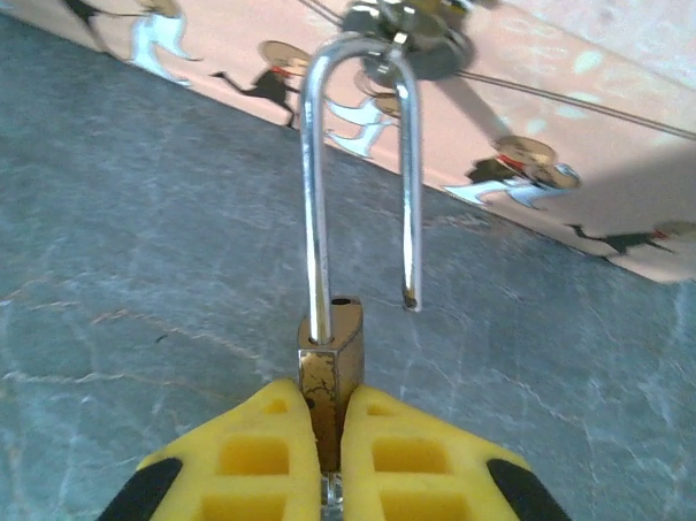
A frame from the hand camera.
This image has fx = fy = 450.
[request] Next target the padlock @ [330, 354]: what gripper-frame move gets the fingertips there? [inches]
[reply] Move the gripper 0.0 in to the left, 0.7 in up and 0.2 in back.
